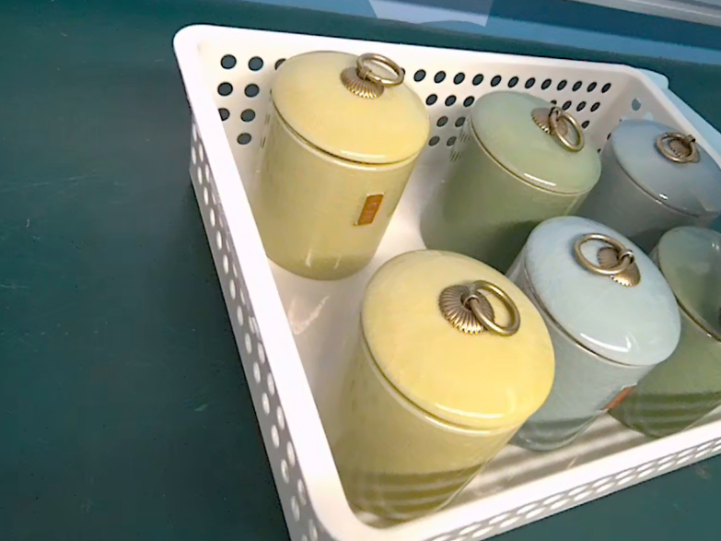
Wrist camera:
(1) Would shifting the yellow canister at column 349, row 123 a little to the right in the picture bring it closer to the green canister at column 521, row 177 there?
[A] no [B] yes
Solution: B
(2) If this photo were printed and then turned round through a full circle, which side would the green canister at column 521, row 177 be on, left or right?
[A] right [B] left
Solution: A
